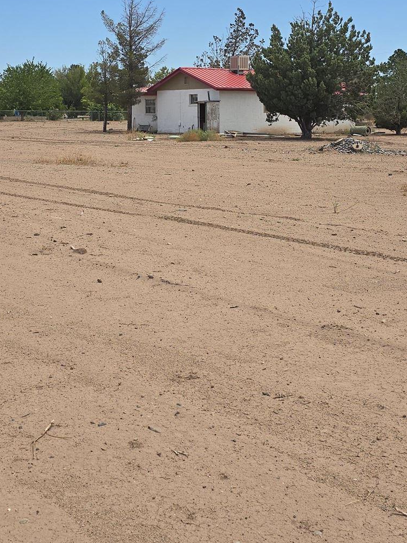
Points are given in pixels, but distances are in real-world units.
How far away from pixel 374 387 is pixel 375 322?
147 centimetres

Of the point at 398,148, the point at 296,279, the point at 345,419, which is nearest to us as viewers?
the point at 345,419

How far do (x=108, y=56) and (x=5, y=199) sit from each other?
118ft

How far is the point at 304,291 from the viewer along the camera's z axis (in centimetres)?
774

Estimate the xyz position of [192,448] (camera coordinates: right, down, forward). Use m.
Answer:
(-0.06, 0.96, 4.54)

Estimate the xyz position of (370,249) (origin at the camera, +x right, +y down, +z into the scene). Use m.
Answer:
(2.07, -0.28, 9.59)

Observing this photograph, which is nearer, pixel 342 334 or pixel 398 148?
pixel 342 334

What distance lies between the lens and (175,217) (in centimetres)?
1218

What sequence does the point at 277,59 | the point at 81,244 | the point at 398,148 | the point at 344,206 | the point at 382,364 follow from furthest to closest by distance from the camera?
the point at 277,59, the point at 398,148, the point at 344,206, the point at 81,244, the point at 382,364

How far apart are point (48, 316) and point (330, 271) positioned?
3214 millimetres

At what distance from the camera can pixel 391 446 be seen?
4507 mm

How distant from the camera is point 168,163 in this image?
888 inches

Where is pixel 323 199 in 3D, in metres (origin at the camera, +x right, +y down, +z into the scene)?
(2.26, -1.37, 14.56)

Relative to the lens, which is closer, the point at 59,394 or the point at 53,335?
the point at 59,394

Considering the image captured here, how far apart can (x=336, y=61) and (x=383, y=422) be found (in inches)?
1478

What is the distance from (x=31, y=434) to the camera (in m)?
4.74

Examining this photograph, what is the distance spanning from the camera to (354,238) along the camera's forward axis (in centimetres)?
1040

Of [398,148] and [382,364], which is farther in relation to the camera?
[398,148]

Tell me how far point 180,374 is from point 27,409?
3.57 ft

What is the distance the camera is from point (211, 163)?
22995 mm

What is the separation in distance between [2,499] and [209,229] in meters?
7.43

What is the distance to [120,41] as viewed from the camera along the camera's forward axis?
47.2 meters

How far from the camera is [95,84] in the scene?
4916cm
